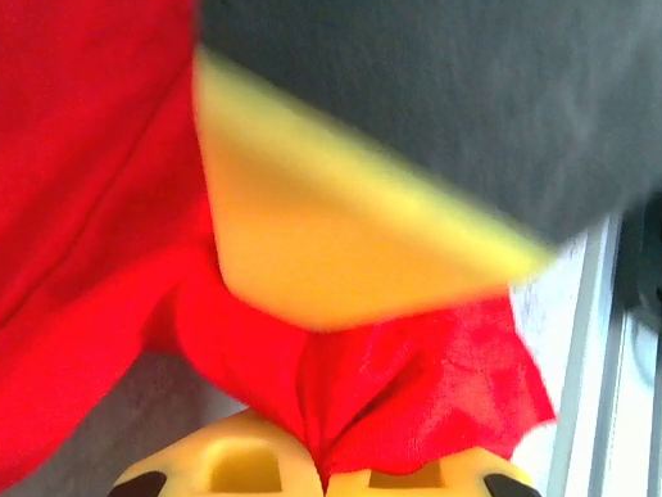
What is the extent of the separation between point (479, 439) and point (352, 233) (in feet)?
0.153

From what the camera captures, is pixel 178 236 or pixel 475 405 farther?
pixel 178 236

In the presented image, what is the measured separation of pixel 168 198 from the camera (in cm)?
13.1

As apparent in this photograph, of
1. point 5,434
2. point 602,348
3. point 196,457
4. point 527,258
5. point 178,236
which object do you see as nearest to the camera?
point 527,258

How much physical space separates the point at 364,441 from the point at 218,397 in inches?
2.59

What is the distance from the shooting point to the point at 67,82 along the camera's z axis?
12.9 cm

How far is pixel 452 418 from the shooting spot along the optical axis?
75 mm

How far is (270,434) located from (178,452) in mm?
13

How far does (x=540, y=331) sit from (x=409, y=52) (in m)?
0.171

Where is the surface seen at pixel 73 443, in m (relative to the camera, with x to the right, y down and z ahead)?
(-0.057, 0.043, 0.110)

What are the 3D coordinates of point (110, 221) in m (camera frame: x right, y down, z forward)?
(-0.055, -0.007, 0.124)

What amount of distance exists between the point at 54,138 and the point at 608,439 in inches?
8.18

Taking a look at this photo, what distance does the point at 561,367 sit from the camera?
187 millimetres

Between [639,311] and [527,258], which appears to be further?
[639,311]

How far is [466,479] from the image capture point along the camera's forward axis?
6.4cm

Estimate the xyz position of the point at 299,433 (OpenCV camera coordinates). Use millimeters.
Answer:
(-5, 27, 73)

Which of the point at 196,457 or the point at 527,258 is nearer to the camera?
the point at 527,258

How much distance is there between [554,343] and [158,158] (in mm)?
153

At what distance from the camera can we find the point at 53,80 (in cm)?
12.8

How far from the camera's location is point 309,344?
77 mm

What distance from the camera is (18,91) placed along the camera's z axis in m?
0.123

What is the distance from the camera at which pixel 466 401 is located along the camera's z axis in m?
0.077

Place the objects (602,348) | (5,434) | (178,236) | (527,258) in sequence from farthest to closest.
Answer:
(602,348) → (178,236) → (5,434) → (527,258)
